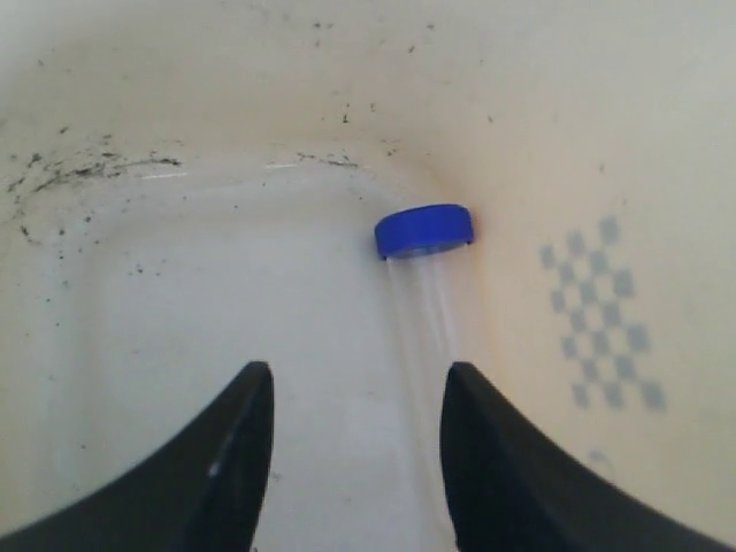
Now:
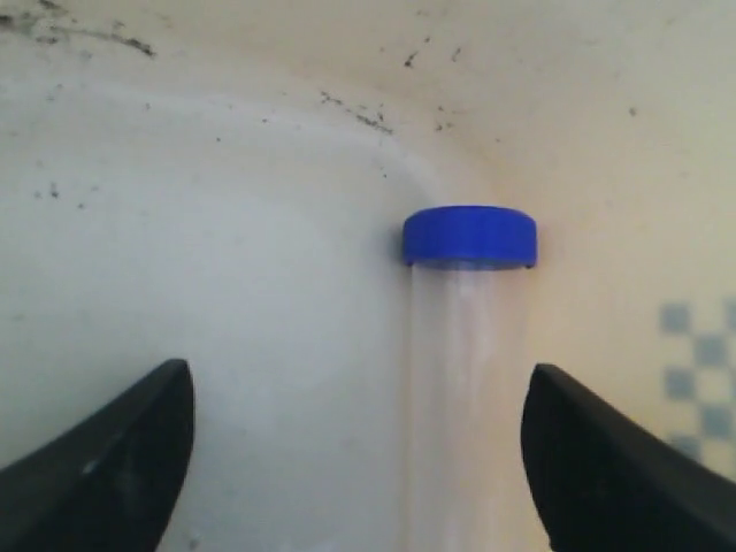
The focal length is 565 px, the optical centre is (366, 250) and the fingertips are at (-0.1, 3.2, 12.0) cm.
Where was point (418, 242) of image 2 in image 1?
[386, 242]
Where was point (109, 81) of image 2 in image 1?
[160, 191]
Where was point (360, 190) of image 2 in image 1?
[340, 217]
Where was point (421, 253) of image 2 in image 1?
[390, 249]
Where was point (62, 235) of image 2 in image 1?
[154, 295]
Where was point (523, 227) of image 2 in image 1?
[458, 214]
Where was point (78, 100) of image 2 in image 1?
[141, 206]
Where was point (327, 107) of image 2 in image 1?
[305, 162]
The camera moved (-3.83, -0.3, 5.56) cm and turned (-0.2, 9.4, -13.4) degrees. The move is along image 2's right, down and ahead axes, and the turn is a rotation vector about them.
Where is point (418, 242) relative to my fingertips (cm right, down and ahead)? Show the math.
Same point in image 1: (386, 242)
Lens distortion: small
Without the rotation = (386, 242) rotated by (0.2, -9.4, 13.4) degrees = (295, 234)
Disparity in x = 295 − 418 = -123 px
Pixels from centre = 295 − 366 = -71 px
Depth = (focal length × move right − pixels from centre × move ahead) ÷ disparity = (565 × (-3.83) − (-71) × 5.56) ÷ (-123) = (-2163.95 − (-394.76)) ÷ (-123) = -1769.19 ÷ (-123) = 14.4 cm
Right of the camera = (x − centre x) × depth ÷ focal length = (418 − 366) × 14.4 ÷ 565 = 1.3 cm
Down from the camera = (y − centre y) × depth ÷ focal length = (242 − 250) × 14.4 ÷ 565 = -0.2 cm
From the fingertips = (right, down, depth) − fingertips = (1.3, -0.2, 14.4) − (-0.1, 3.2, 12.0) = (1.4, -3.4, 2.4) cm
If I closed now, would that point be between the fingertips? no
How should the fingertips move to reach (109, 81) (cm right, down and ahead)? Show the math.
Same point in image 1: (160, 191)
Lens distortion: small
Without the rotation = (160, 191) rotated by (0.2, -9.4, 13.4) degrees = (70, 123)
Disparity in y = 123 − 81 = 42 px
Pixels from centre = 123 − 250 = -127 px
Depth = (focal length × move down − pixels from centre × move ahead) ÷ disparity = (565 × (-0.3) − (-127) × 5.56) ÷ 42 = (-169.5 − (-706.12)) ÷ 42 = 536.62 ÷ 42 = 12.8 cm
Right of the camera = (x − centre x) × depth ÷ focal length = (109 − 366) × 12.8 ÷ 565 = -5.8 cm
Down from the camera = (y − centre y) × depth ÷ focal length = (81 − 250) × 12.8 ÷ 565 = -3.8 cm
From the fingertips = (right, down, depth) − fingertips = (-5.8, -3.8, 12.8) − (-0.1, 3.2, 12.0) = (-5.7, -7.0, 0.8) cm
If I closed now, would that point be between the fingertips? no
